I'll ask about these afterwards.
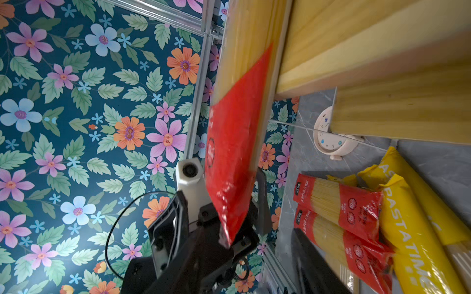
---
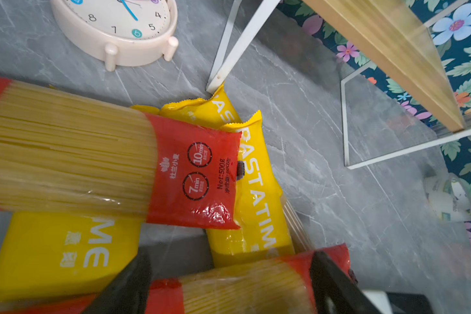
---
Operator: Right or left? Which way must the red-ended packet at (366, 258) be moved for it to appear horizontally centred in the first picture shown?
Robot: left
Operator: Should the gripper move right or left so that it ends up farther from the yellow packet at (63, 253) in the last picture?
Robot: right
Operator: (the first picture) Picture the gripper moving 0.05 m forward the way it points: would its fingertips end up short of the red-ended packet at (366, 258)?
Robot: Yes.
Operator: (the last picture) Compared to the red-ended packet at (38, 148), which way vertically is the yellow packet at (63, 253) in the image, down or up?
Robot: down
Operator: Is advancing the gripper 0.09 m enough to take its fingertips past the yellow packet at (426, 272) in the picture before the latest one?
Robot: Yes.
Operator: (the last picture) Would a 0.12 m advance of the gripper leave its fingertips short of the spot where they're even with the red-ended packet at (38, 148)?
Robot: No.
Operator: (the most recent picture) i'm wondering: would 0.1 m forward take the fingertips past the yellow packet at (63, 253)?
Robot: Yes.
